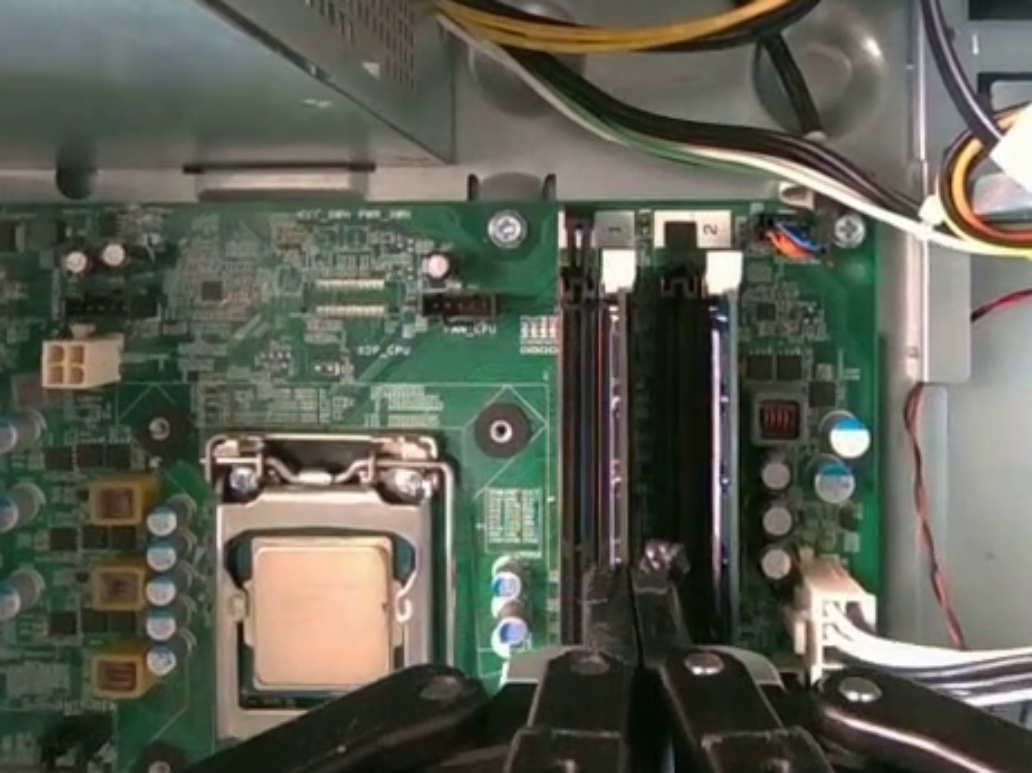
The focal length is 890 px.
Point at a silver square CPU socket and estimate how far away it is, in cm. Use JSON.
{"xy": [322, 608], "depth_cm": 18.5}
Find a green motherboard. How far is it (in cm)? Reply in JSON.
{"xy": [421, 385], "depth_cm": 19.1}
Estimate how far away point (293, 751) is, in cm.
8.6
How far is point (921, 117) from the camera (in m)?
0.194
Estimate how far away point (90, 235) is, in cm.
19.4
